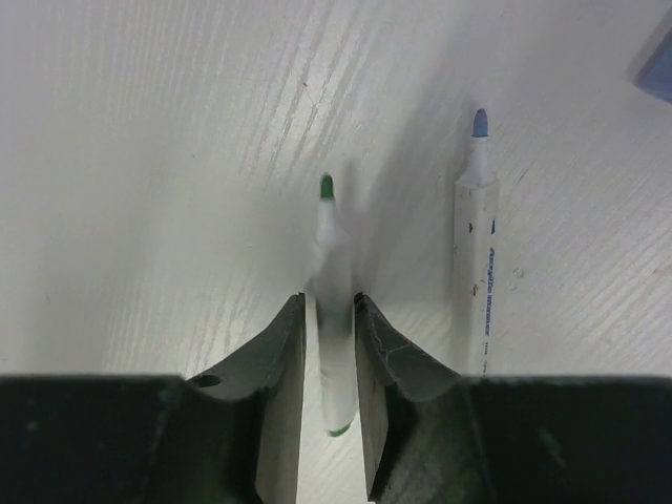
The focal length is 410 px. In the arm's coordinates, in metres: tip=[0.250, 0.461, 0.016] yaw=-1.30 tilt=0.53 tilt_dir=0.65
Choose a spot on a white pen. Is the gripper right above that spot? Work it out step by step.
White pen: pixel (477, 188)
Going straight down, the gripper lands at: (330, 299)
Offset right in the picture ≈ 0.045 m
Offset up in the picture ≈ 0.045 m
Picture right, in the arm's axes = (cos(yaw), sin(yaw)) = (cos(-1.30), sin(-1.30)) = (0.267, -0.964)
Picture up, in the arm's axes = (-sin(yaw), cos(yaw)) = (0.964, 0.267)
Move = offset right × picture right + offset up × picture up = 0.045 × (0.267, -0.964) + 0.045 × (0.964, 0.267) = (0.055, -0.031) m
New position = tip + move = (0.250, 0.461) + (0.055, -0.031) = (0.305, 0.430) m
Distance to move = √(0.055² + (-0.031)²) = 0.063 m
Lined up (within 0.02 m)? 0.063 ≥ 0.02, so no
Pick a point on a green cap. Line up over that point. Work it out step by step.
Green cap: pixel (326, 183)
Going straight down, the gripper lands at: (330, 299)
Offset right in the picture ≈ -0.002 m
Offset up in the picture ≈ 0.043 m
Picture right, in the arm's axes = (cos(yaw), sin(yaw)) = (cos(-1.30), sin(-1.30)) = (0.267, -0.964)
Picture up, in the arm's axes = (-sin(yaw), cos(yaw)) = (0.964, 0.267)
Move = offset right × picture right + offset up × picture up = -0.002 × (0.267, -0.964) + 0.043 × (0.964, 0.267) = (0.041, 0.013) m
New position = tip + move = (0.250, 0.461) + (0.041, 0.013) = (0.291, 0.474) m
Distance to move = √(0.041² + 0.013²) = 0.043 m
Lined up before the move (within 0.02 m)? 0.043 ≥ 0.02, so no
